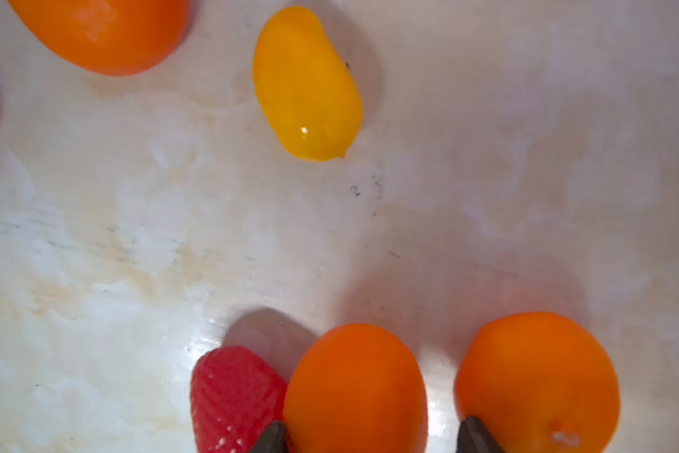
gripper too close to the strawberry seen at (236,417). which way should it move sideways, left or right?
right
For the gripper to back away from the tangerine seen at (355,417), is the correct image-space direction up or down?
down
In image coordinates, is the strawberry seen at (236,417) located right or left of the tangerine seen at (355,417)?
left
